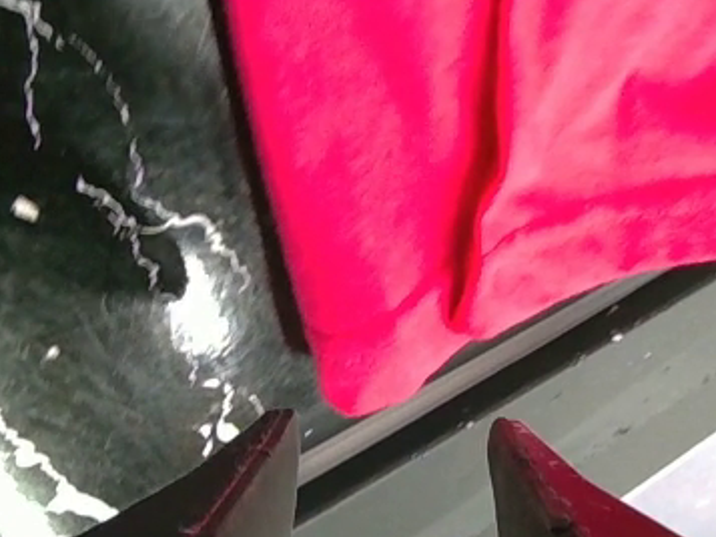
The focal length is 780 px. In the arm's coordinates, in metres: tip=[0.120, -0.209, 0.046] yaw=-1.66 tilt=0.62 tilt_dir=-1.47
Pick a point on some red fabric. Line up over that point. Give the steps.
Red fabric: at (524, 57)
Where the gripper would land: (333, 362)
Offset right in the picture: about 0.048 m
Offset up in the picture: about 0.052 m
Picture right, in the arm's axes = (cos(yaw), sin(yaw)) = (cos(-1.66), sin(-1.66)) = (-0.089, -0.996)
Picture up, in the arm's axes = (-sin(yaw), cos(yaw)) = (0.996, -0.089)
Move = offset right * picture right + offset up * picture up = 0.048 * (-0.089, -0.996) + 0.052 * (0.996, -0.089) = (0.048, -0.052) m
New position = tip + move = (0.120, -0.209) + (0.048, -0.052) = (0.168, -0.261) m
Length of the move = sqrt(0.048^2 + (-0.052)^2) = 0.071 m
Lined up already (within 0.02 m)? 0.071 >= 0.02, so no
